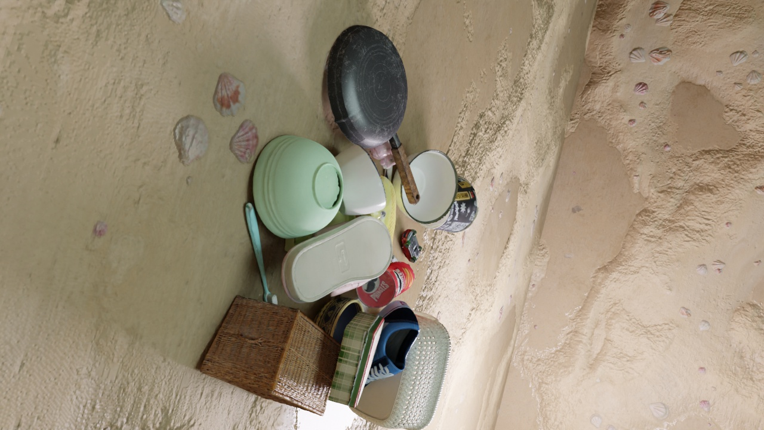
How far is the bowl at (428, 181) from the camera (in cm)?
114.7
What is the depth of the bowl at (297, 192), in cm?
78.1
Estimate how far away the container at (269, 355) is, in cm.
79.3
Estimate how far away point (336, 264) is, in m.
0.827
